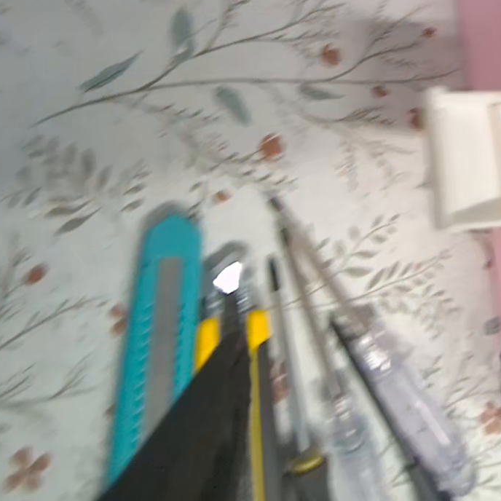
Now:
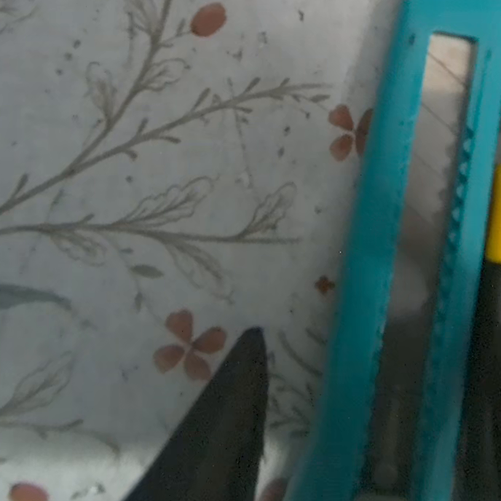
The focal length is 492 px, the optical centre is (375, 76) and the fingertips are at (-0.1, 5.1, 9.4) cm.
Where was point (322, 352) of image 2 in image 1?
[112, 453]
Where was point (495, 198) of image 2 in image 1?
[198, 339]
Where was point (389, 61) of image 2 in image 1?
[138, 276]
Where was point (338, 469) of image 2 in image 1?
out of view
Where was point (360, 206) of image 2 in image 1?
[125, 360]
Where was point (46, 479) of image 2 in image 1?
out of view
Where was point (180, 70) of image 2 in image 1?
[19, 306]
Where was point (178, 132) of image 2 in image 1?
[19, 341]
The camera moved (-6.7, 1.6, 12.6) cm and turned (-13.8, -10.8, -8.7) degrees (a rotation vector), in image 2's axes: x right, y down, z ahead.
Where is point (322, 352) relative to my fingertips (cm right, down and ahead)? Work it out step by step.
In image 1: (112, 453)
Lens distortion: small
Corrected for the turn = (112, 453) rotated by (13.8, 10.8, 8.7) degrees = (210, 244)
Parallax in x = 210 - 322 = -112 px
Pixels from centre = 210 - 375 = -165 px
Depth = (focal length * move right - pixels from centre * move ahead) / parallax = (492 * (-6.7) - (-165) * 12.6) / (-112) = (-3296.4 - (-2079)) / (-112) = -1217.4 / (-112) = 10.9 cm
Right of the camera: about -1.2 cm
Down from the camera: about 5.7 cm
Offset = (right, down, depth) - fingertips = (-1.2, 5.7, 10.9) - (-0.1, 5.1, 9.4) = (-1.1, 0.6, 1.5) cm
Is that point where the fingertips would close? maybe
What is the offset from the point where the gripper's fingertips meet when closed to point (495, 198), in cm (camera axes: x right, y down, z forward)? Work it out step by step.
In image 1: (198, 339)
Lens distortion: small
Corrected for the turn = (198, 339) rotated by (13.8, 10.8, 8.7) degrees = (283, 174)
Parallax in x = 283 - 495 = -212 px
Pixels from centre = 283 - 375 = -92 px
Depth = (focal length * move right - pixels from centre * move ahead) / parallax = (492 * (-6.7) - (-92) * 12.6) / (-212) = (-3296.4 - (-1159.2)) / (-212) = -2137.2 / (-212) = 10.1 cm
Right of the camera: about 2.5 cm
Down from the camera: about 2.3 cm
Offset = (right, down, depth) - fingertips = (2.5, 2.3, 10.1) - (-0.1, 5.1, 9.4) = (2.6, -2.8, 0.7) cm
Is that point where the fingertips would close? no
